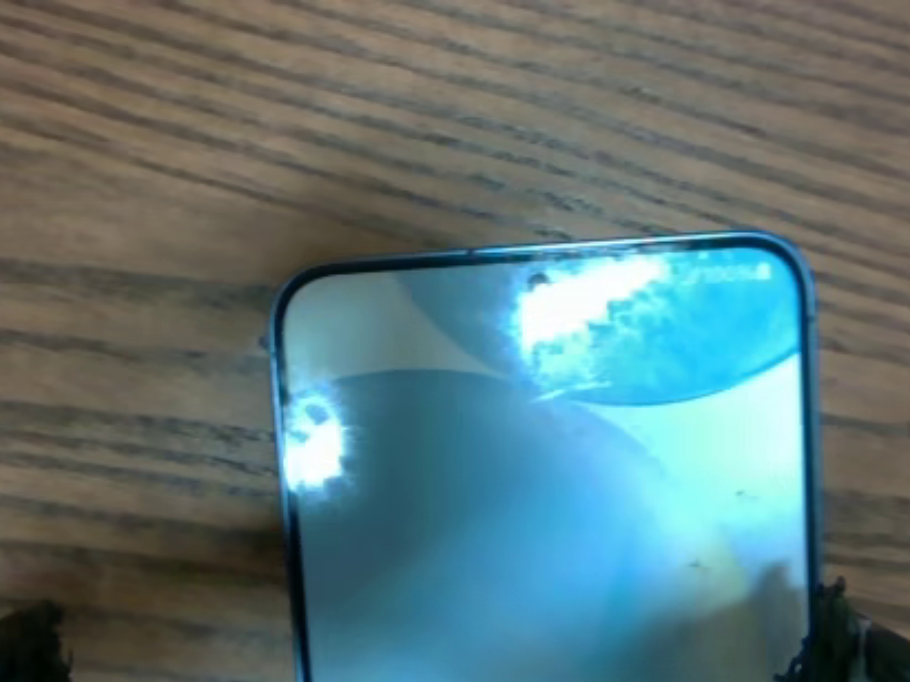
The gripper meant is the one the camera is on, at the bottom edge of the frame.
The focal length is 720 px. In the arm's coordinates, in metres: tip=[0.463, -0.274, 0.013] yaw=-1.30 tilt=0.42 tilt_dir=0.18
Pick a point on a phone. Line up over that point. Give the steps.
Phone: pixel (547, 397)
Where the gripper would land: (405, 636)
Offset right in the picture ≈ 0.019 m
Offset up in the picture ≈ 0.034 m
Picture right, in the arm's axes = (cos(yaw), sin(yaw)) = (cos(-1.30), sin(-1.30)) = (0.267, -0.964)
Picture up, in the arm's axes = (-sin(yaw), cos(yaw)) = (0.964, 0.267)
Move = offset right · picture right + offset up · picture up = 0.019 · (0.267, -0.964) + 0.034 · (0.964, 0.267) = (0.038, -0.009) m
Goal = tip + move = (0.463, -0.274) + (0.038, -0.009) = (0.501, -0.283) m
Distance to move = √(0.038² + (-0.009)²) = 0.039 m
Lined up already (within 0.02 m)? 0.039 ≥ 0.02, so no
